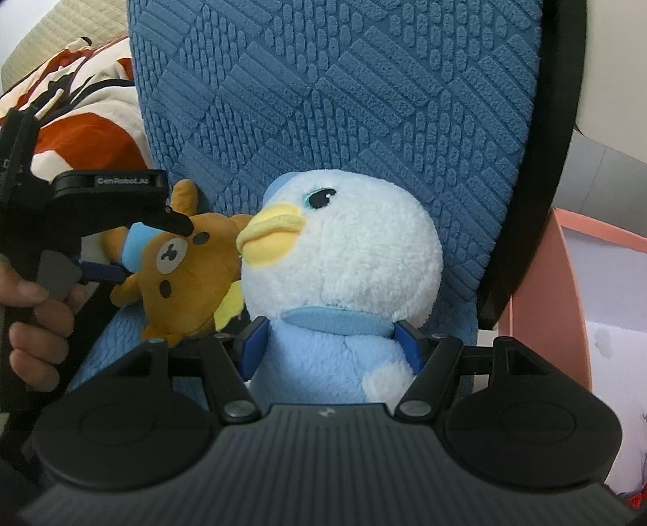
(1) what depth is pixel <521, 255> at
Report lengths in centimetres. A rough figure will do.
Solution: I'd say 19 cm.
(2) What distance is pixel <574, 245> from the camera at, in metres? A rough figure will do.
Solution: I'd say 0.19 m.
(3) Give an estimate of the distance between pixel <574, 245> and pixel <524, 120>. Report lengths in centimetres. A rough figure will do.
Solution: Looks like 12 cm.
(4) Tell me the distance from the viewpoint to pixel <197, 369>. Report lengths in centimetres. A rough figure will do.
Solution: Estimated at 8 cm.
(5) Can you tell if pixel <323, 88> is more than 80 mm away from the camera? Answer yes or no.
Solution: Yes
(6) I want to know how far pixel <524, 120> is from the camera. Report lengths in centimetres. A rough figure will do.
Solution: I'd say 15 cm.
